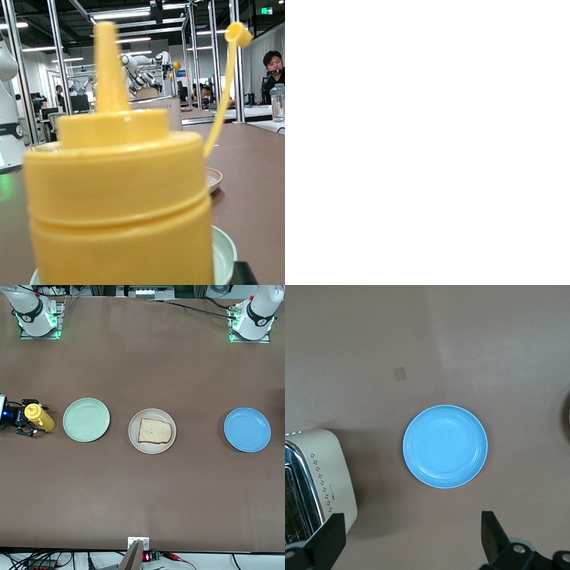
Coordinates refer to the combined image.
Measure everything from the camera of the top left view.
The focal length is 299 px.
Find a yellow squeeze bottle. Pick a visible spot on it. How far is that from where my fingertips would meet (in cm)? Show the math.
Where the fingertips would meet: at (158, 270), depth ≈ 16.4 cm
Yellow squeeze bottle: at (122, 207), depth ≈ 8.5 cm
Forward = object depth - fingertip depth = 8.5 - 16.4 = -7.9 cm
Right of the fingertips ≈ -0.5 cm
Down from the fingertips ≈ -4.7 cm
Total distance = sqrt(forward^2 + right^2 + down^2) = sqrt((-7.9)^2 + (-0.5)^2 + (-4.7)^2) = 9.2 cm
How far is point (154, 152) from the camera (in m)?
0.087
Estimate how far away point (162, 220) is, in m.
0.092
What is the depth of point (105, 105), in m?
0.096
